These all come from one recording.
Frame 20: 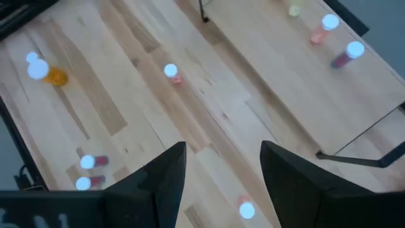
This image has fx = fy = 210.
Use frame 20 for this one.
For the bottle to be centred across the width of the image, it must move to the left.
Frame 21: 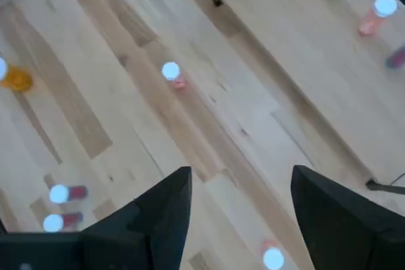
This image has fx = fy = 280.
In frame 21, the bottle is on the right.
